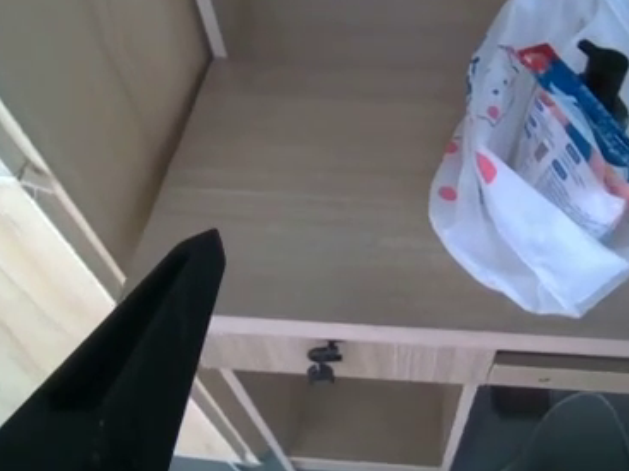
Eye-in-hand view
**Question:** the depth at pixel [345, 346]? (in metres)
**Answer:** Roughly 0.503 metres.

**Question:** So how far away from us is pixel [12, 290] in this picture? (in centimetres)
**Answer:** Roughly 57.4 centimetres.

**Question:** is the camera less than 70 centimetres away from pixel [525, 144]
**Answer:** Yes.

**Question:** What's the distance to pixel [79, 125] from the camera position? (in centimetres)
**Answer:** Roughly 47.0 centimetres.

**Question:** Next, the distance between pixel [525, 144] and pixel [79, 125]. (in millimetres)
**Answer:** Roughly 344 millimetres.

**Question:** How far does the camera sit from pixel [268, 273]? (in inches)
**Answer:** Roughly 19.1 inches.

